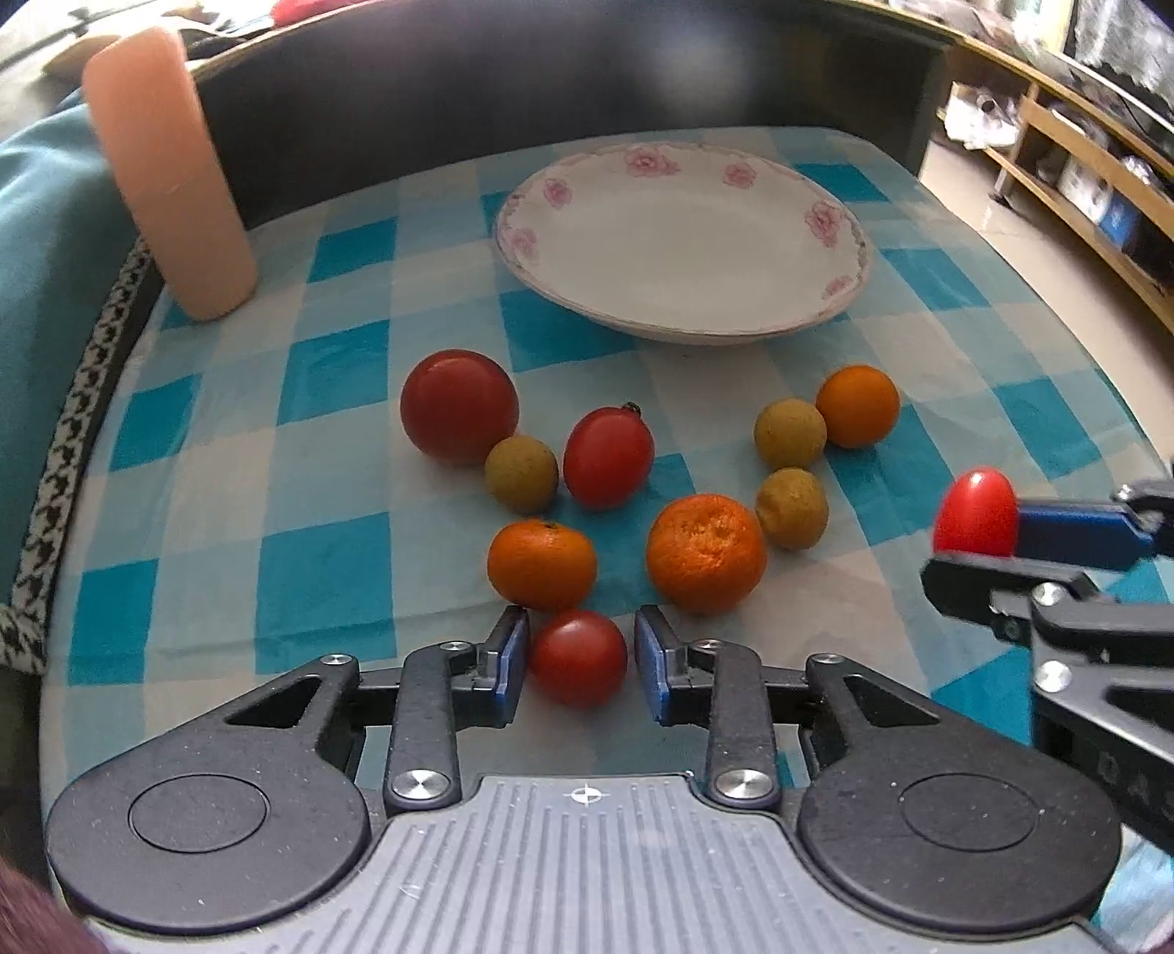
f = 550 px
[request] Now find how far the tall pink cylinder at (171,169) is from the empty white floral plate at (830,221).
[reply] 35.0 cm
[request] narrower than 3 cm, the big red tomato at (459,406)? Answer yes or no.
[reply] No
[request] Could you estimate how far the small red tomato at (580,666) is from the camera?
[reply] 14.4 cm
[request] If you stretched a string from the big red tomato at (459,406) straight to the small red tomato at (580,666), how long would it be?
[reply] 9.5 cm
